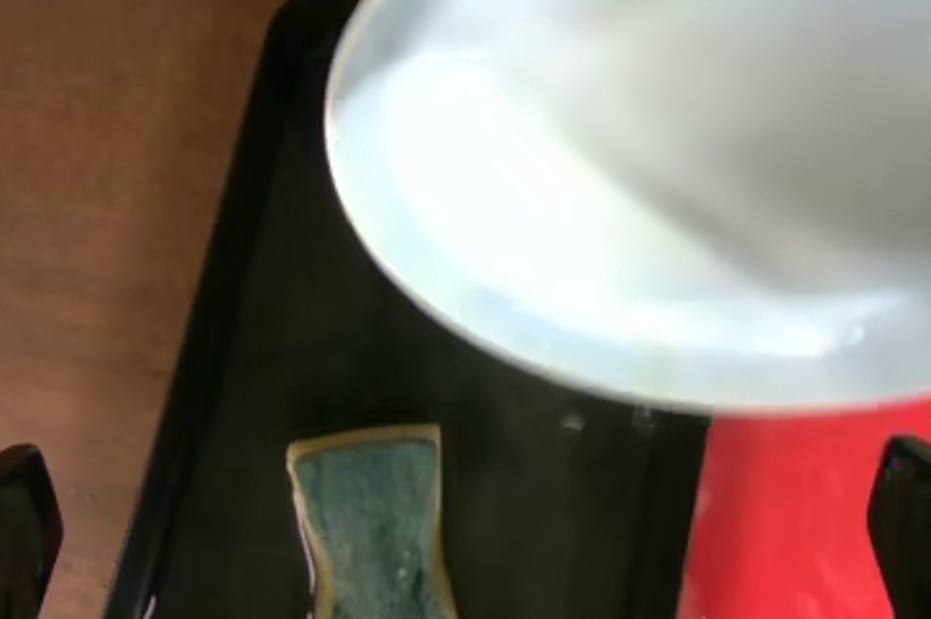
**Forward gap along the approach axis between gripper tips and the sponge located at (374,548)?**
134 millimetres

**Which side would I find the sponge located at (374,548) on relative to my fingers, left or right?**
Left

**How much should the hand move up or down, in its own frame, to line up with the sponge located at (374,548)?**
166 millimetres down

